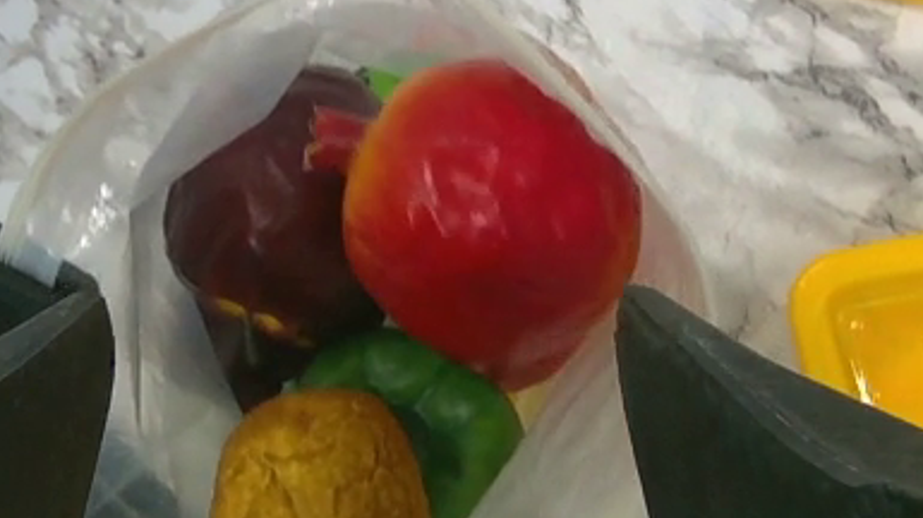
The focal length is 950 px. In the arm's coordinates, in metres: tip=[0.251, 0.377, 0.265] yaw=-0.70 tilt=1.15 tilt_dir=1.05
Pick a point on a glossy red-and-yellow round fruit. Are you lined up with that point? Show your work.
Glossy red-and-yellow round fruit: pixel (490, 212)
Going straight down, the gripper lands at: (512, 347)
Offset right in the picture ≈ 0.003 m
Offset up in the picture ≈ 0.027 m
Picture right, in the arm's axes = (cos(yaw), sin(yaw)) = (cos(-0.70), sin(-0.70)) = (0.765, -0.644)
Picture up, in the arm's axes = (-sin(yaw), cos(yaw)) = (0.644, 0.765)
Move = offset right × picture right + offset up × picture up = 0.003 × (0.765, -0.644) + 0.027 × (0.644, 0.765) = (0.020, 0.019) m
Target = tip + move = (0.251, 0.377) + (0.020, 0.019) = (0.271, 0.396) m
Length of the move = √(0.020² + 0.019²) = 0.028 m
Lined up (within 0.02 m)? 0.028 ≥ 0.02, so no
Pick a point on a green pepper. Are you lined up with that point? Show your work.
Green pepper: pixel (418, 418)
Going straight down, the gripper lands at: (512, 347)
Offset right in the picture ≈ -0.031 m
Offset up in the picture ≈ -0.017 m
Picture right, in the arm's axes = (cos(yaw), sin(yaw)) = (cos(-0.70), sin(-0.70)) = (0.765, -0.644)
Picture up, in the arm's axes = (-sin(yaw), cos(yaw)) = (0.644, 0.765)
Move = offset right × picture right + offset up × picture up = -0.031 × (0.765, -0.644) + (-0.017) × (0.644, 0.765) = (-0.035, 0.007) m
Target = tip + move = (0.251, 0.377) + (-0.035, 0.007) = (0.216, 0.384) m
Length of the move = √((-0.035)² + 0.007²) = 0.036 m
Lined up (within 0.02 m)? 0.036 ≥ 0.02, so no
